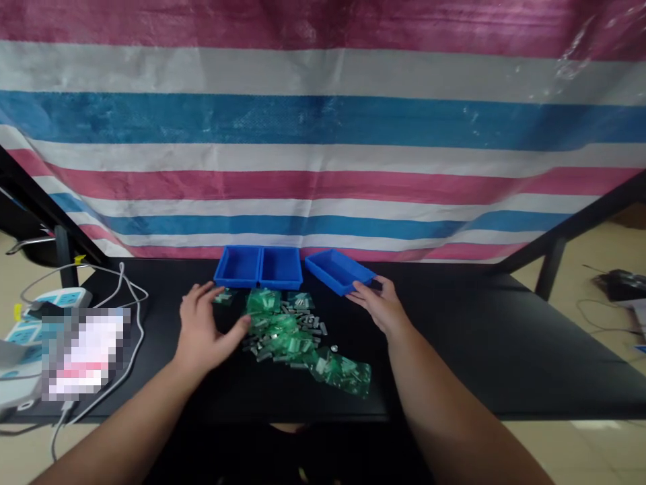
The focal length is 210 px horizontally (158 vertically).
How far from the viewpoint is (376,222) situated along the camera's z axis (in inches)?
20.05

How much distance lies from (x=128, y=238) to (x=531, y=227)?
1058 mm

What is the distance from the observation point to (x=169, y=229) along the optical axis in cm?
41.9

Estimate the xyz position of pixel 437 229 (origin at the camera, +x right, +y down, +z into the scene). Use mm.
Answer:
(262, -40, 581)

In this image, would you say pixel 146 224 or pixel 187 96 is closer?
pixel 187 96

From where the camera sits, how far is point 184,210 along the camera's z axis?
0.38 meters

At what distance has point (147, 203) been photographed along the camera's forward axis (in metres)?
0.35

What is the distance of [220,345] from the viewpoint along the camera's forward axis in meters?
0.28

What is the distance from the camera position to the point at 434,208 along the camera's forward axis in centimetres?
50.8

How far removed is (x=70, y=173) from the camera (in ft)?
0.92

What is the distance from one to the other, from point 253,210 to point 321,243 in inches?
8.46

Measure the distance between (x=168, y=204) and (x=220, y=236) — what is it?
154mm

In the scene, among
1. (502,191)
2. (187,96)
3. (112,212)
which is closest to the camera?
(187,96)

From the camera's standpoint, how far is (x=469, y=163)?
1.446 feet

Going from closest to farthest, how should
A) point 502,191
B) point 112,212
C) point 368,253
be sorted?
point 112,212, point 502,191, point 368,253

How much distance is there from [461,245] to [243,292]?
644 millimetres

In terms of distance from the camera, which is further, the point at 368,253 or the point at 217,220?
the point at 368,253

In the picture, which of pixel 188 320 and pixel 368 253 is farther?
pixel 368 253

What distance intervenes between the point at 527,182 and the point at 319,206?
398mm

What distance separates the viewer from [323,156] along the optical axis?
1.188ft

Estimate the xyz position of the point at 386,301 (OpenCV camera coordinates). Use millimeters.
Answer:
(112, 146, 431)

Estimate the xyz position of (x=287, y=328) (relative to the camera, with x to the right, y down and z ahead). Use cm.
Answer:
(-6.4, 20.1, 36.8)

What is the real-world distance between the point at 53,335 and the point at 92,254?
0.24 meters
